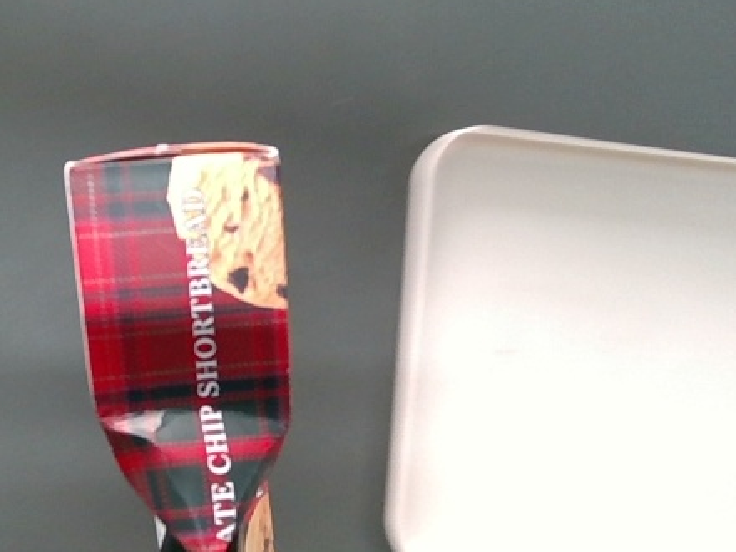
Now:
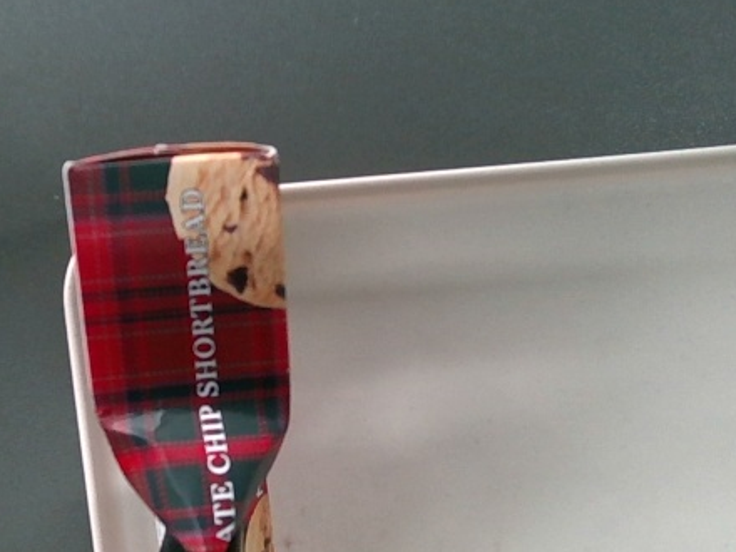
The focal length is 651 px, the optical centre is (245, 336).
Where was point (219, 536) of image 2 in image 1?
moved
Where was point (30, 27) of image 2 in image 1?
[474, 2]
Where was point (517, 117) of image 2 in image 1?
[718, 124]
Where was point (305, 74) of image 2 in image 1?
[614, 70]
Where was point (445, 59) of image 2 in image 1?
[688, 80]
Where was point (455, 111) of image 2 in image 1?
[687, 112]
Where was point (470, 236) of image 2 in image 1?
[680, 187]
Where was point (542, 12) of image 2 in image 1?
out of view
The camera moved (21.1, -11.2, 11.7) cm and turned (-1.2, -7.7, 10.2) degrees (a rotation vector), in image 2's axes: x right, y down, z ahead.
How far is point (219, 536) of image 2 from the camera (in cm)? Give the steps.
In image 1: it moved, so can't triangulate
Depth ~ 12.6 cm
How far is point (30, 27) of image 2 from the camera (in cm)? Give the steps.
In image 1: (474, 2)
Lens distortion: small
With the camera's turn undone = (474, 2) rotated by (1.2, 7.7, -10.2) degrees = (511, -80)
Parallax in x = 511 - 30 = 481 px
Pixels from centre = 511 - 245 = 266 px
Depth = (focal length * move right - pixels from centre * move ahead) / parallax = (651 * 21.1 - 266 * 11.7) / 481 = (13736.1 - 3112.2) / 481 = 10623.9 / 481 = 22.1 cm
